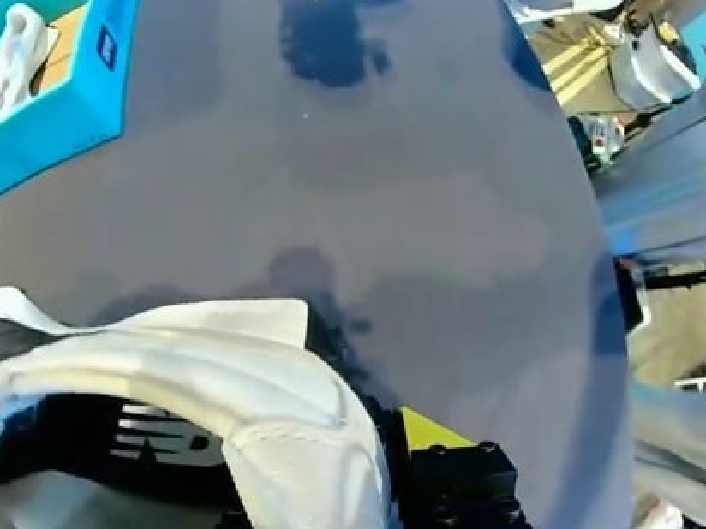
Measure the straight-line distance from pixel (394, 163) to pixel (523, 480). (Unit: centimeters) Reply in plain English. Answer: About 45.3 cm.
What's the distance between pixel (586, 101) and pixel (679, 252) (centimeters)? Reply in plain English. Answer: ~127.8 cm
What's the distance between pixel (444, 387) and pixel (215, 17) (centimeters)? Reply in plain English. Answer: ~60.6 cm
